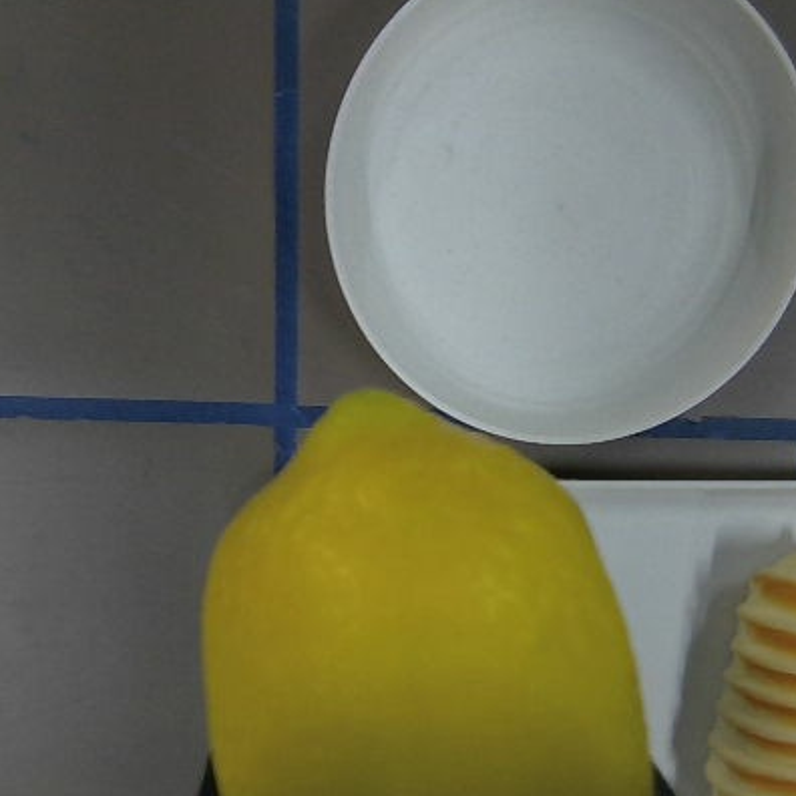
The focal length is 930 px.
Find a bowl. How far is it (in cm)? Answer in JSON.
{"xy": [575, 157], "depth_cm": 39.2}
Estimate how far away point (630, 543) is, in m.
0.427
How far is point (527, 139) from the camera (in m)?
0.389
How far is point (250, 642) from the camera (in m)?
0.138
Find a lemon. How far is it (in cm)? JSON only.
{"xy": [427, 718], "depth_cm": 13.0}
